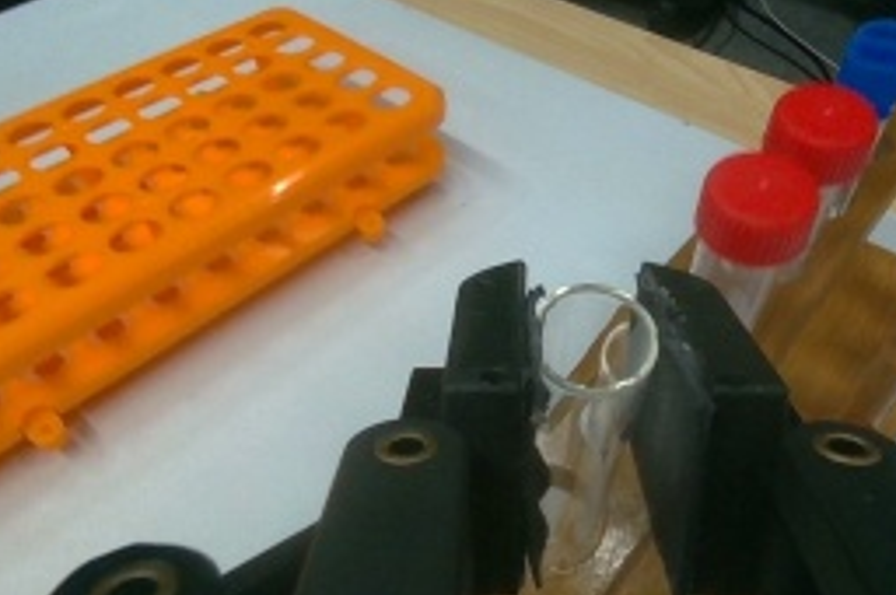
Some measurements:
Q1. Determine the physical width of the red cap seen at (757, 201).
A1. Maybe 2.0 cm.

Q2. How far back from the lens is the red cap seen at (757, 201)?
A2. Approximately 13.4 cm.

